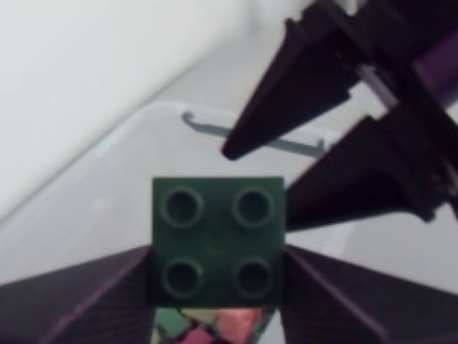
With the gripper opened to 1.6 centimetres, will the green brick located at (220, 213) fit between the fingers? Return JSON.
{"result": false}
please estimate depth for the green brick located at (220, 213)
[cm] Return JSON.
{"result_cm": 9.8}
